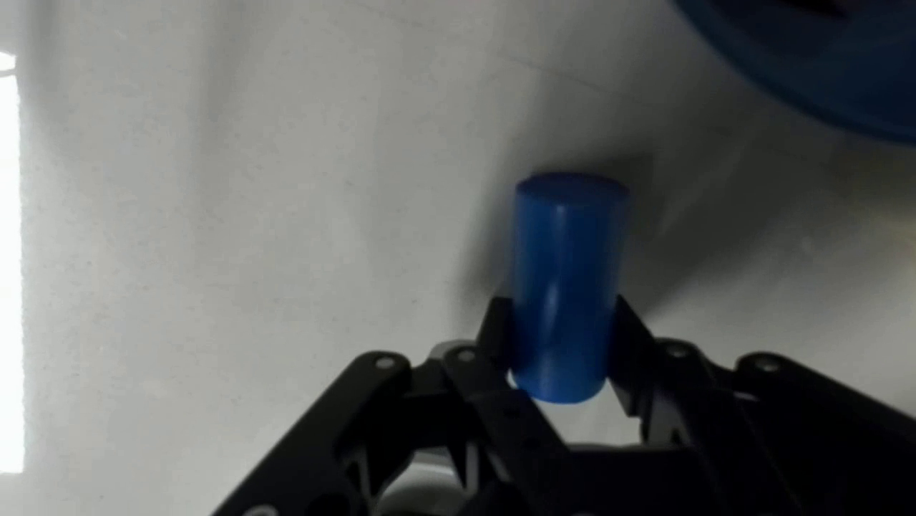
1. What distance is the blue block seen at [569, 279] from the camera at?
About 13.7cm.
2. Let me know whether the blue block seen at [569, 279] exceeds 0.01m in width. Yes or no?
Yes.
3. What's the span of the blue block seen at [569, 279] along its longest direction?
About 6.5cm.
